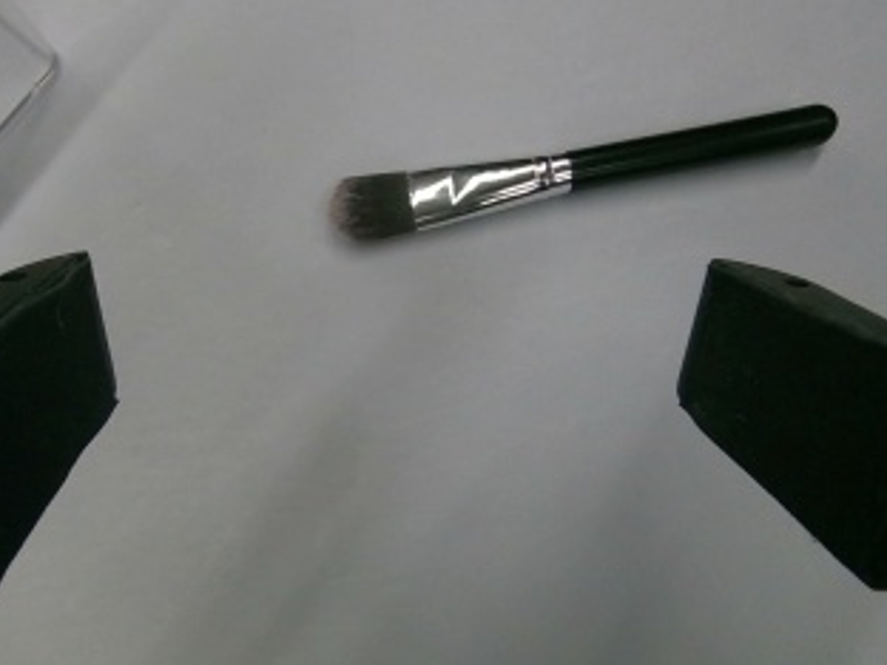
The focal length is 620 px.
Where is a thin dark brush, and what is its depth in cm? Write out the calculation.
Pixel: (371, 200)
Opposite edges: (331, 214), (406, 201)
Size in pixels = √((406 − 331)² + (214 − 201)²) = 76 px
True size ≈ 2.3 cm
Depth = focal length × true size / size in pixels = 620 × 2.3 / 76 = 18.8 cm
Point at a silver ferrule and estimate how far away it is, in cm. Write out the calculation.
Pixel: (459, 191)
Opposite edges: (414, 201), (569, 176)
Size in pixels = √((569 − 414)² + (201 − 176)²) = 157 px
True size ≈ 4.6 cm
Depth = focal length × true size / size in pixels = 620 × 4.6 / 157 = 18.2 cm
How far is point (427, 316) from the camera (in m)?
0.181
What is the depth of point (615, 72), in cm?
19.1
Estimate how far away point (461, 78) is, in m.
0.195
